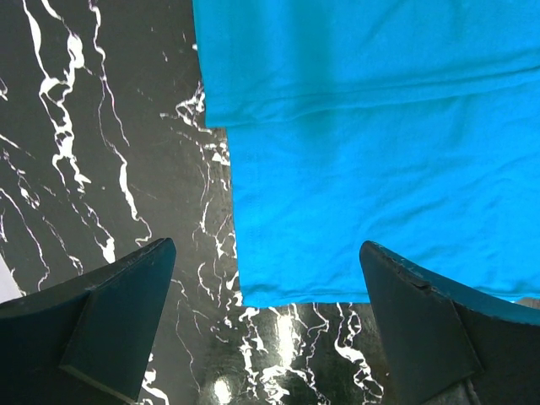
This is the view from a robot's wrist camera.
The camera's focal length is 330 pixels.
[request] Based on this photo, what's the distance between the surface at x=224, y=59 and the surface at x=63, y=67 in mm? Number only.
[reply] 117
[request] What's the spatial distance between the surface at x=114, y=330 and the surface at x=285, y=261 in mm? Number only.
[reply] 187
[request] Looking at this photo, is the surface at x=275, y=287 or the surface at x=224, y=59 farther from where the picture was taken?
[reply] surface at x=275, y=287
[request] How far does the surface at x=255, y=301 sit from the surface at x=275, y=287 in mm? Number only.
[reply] 21
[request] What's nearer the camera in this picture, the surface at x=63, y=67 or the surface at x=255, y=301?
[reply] surface at x=63, y=67
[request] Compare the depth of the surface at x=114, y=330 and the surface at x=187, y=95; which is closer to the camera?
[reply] surface at x=114, y=330
